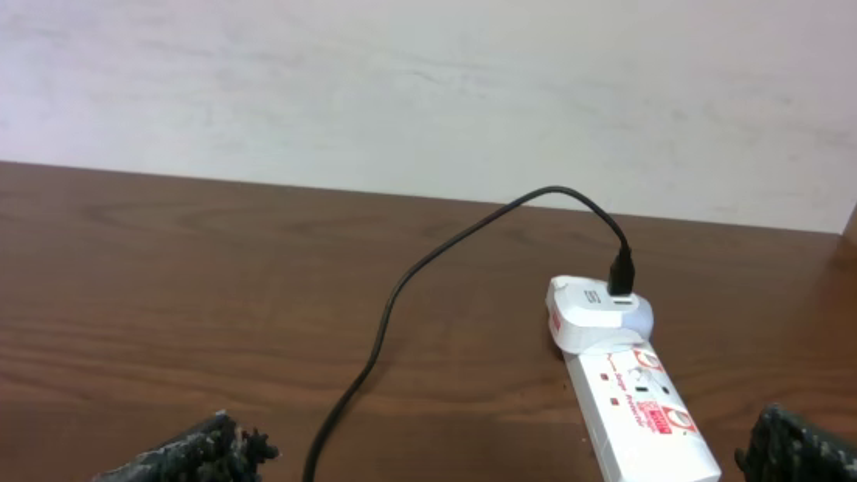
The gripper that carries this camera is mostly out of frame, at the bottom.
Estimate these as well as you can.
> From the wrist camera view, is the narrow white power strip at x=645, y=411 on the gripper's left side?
no
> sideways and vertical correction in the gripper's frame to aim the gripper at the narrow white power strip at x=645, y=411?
right: 9.7 centimetres, then down: 13.2 centimetres
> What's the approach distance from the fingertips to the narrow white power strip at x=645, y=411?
about 17.6 centimetres
